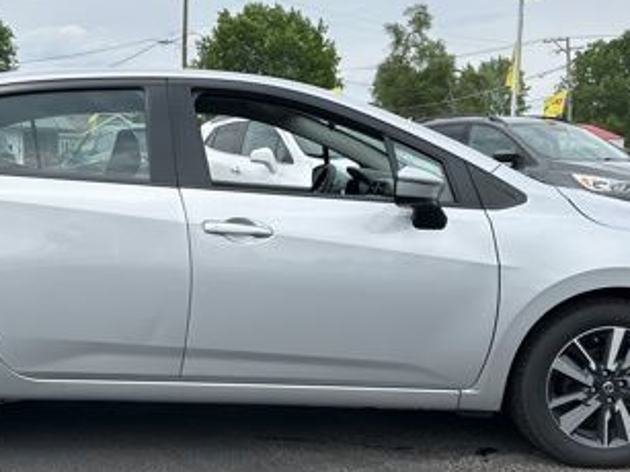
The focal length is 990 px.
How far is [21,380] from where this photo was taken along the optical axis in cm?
400

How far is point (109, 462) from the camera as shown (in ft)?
13.4

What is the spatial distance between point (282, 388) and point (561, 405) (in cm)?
118

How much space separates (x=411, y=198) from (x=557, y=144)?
8.05 m

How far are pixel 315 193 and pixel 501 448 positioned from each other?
1440 millimetres

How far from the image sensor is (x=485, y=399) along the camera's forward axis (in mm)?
4239

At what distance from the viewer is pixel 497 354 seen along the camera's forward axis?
4186mm

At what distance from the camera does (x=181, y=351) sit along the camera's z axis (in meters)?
4.02

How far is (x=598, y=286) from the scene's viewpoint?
4.19 m

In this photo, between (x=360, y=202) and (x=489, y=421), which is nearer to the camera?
(x=360, y=202)

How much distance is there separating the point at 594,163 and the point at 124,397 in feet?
27.5

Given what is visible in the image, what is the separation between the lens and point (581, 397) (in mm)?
4292

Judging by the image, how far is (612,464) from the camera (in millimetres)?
4316

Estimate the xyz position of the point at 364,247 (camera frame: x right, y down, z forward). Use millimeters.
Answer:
(194, 48, 4067)

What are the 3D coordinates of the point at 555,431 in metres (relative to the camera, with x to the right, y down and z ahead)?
(0.99, 0.82, 4.26)

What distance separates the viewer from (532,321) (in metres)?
4.18

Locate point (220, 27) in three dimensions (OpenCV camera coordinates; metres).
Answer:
(-6.93, -15.15, 72.46)

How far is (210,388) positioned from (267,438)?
55 centimetres

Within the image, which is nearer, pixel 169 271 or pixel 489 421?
pixel 169 271

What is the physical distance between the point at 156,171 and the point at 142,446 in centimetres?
124

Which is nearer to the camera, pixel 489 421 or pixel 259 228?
pixel 259 228
